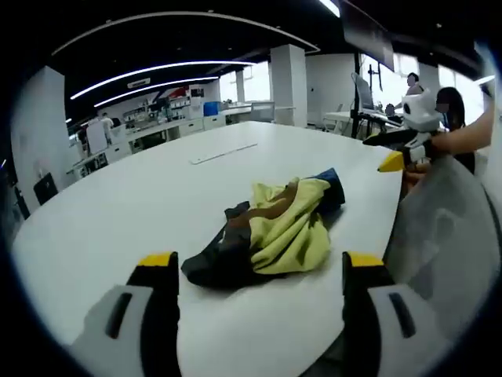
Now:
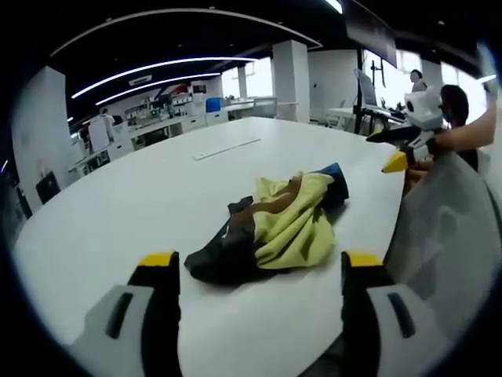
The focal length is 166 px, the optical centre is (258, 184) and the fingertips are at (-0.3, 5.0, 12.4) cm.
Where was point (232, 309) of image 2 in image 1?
[230, 312]
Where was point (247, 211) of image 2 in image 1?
[243, 217]
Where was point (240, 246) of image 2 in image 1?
[236, 251]
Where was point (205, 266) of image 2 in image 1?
[202, 271]
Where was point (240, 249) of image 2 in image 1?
[236, 254]
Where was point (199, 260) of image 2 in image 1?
[196, 265]
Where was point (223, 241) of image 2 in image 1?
[220, 246]
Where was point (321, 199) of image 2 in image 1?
[317, 204]
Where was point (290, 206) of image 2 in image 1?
[286, 212]
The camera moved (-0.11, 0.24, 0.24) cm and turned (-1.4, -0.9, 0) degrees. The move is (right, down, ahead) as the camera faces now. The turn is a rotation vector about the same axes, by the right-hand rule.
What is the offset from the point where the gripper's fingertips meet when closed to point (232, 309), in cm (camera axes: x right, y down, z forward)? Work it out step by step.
Match in image 1: (230, 312)
Lens distortion: too large to triangulate
Depth ≈ 14.8 cm
Right of the camera ≈ -3.0 cm
Down from the camera ≈ 14.3 cm
Offset = (right, down, depth) - fingertips = (-3.0, 14.3, 14.8) - (-0.3, 5.0, 12.4) = (-2.7, 9.3, 2.4) cm
Between the fingers? no
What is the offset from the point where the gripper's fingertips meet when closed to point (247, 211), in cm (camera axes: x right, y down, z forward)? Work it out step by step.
Match in image 1: (243, 217)
Lens distortion: small
Without the rotation = (243, 217) rotated by (1.4, 0.9, 0) degrees = (246, 213)
Parallax in y = 213 - 211 = 2 px, too small to triangulate
Depth ≈ 22.2 cm
Right of the camera = (x - centre x) · depth / focal length = (247 - 258) · 22.2 / 166 = -1.5 cm
Down from the camera = (y - centre y) · depth / focal length = (211 - 184) · 22.2 / 166 = 3.6 cm
Offset = (right, down, depth) - fingertips = (-1.5, 3.6, 22.2) - (-0.3, 5.0, 12.4) = (-1.2, -1.4, 9.8) cm
Between the fingers? no
